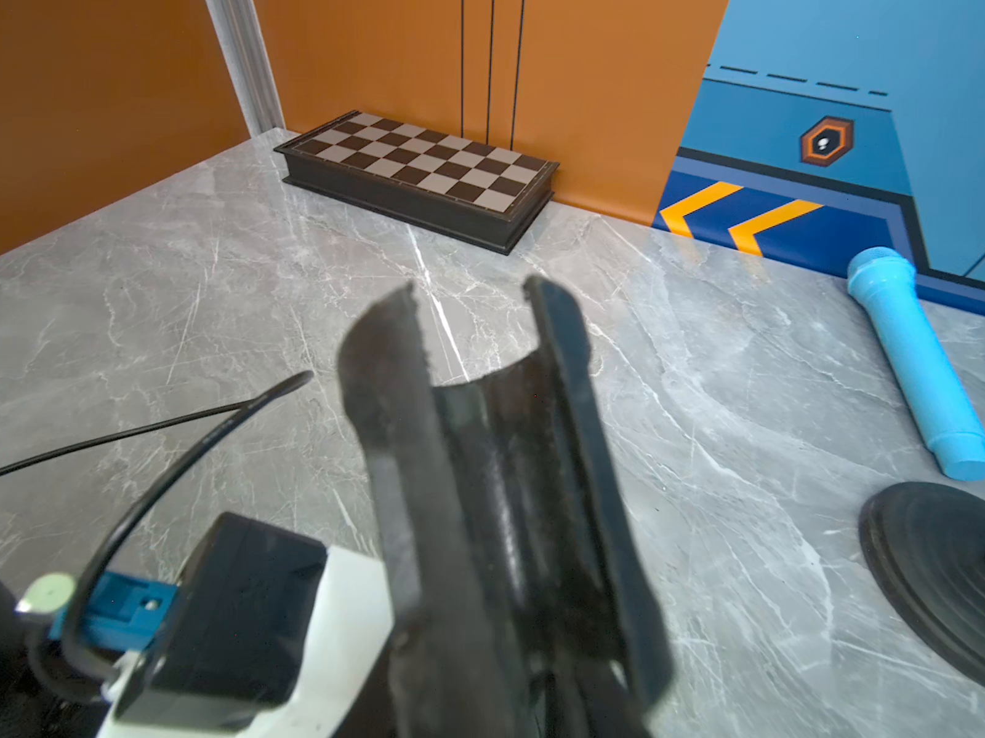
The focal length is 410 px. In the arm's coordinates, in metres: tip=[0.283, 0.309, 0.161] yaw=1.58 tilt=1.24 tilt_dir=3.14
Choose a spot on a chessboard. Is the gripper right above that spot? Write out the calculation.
Chessboard: pixel (465, 188)
Going straight down, the gripper lands at: (483, 702)
Offset right in the image ≈ -0.031 m
Offset up in the image ≈ 0.423 m
Image right, in the arm's axes = (cos(yaw), sin(yaw)) = (cos(1.58), sin(1.58)) = (-0.009, 1.000)
Image up, in the arm's axes = (-sin(yaw), cos(yaw)) = (-1.000, -0.009)
Move = offset right · image right + offset up · image up = -0.031 · (-0.009, 1.000) + 0.423 · (-1.000, -0.009) = (-0.423, -0.035) m
Goal = tip + move = (0.283, 0.309) + (-0.423, -0.035) = (-0.140, 0.274) m
Distance to move = √((-0.423)² + (-0.035)²) = 0.424 m
Lined up (within 0.02 m)? 0.424 ≥ 0.02, so no
